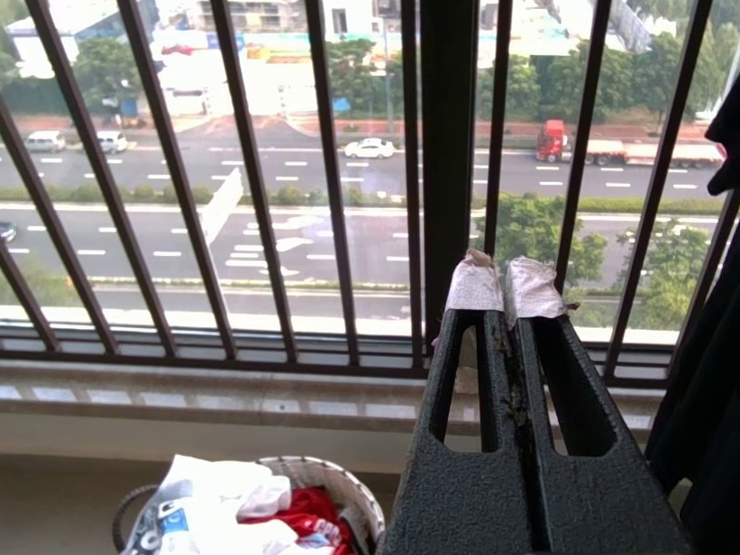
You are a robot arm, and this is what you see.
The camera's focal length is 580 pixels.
[request] Estimate how far from the lens the spot at x=620, y=172 is. (Unit: meters) Roughly is fine.
[reply] 0.87m
[request] What is the direct line distance between the spot at x=355, y=165 and the spot at x=620, y=172, in meters? Roughly is fine.
[reply] 0.42m
[request] Compared with the spot at x=321, y=150, is the spot at x=265, y=273 closer to the camera? (yes/no)
[reply] no
[request] If I drew a straight line from the spot at x=321, y=150 to the spot at x=142, y=543, how long would it be, in meters? Roughly is fine.
[reply] 0.62m
